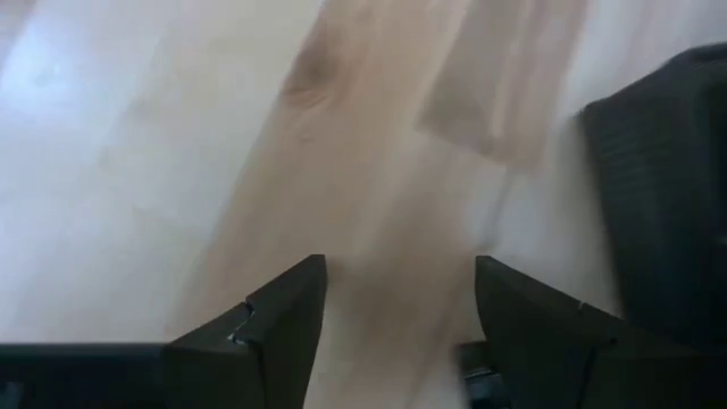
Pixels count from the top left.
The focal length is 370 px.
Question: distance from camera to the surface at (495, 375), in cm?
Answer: The distance from the camera to the surface at (495, 375) is 10.1 cm.

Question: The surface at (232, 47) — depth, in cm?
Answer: The range from the camera to the surface at (232, 47) is 11.3 cm.

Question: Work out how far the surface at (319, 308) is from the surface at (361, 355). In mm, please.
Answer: The distance separating the surface at (319, 308) and the surface at (361, 355) is roughly 21 mm.

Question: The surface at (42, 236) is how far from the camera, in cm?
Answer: The camera sees the surface at (42, 236) at a depth of 11.2 cm.

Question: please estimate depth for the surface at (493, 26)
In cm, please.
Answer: The surface at (493, 26) appears at a camera distance of 10.9 cm.

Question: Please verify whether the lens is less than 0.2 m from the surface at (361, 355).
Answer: yes

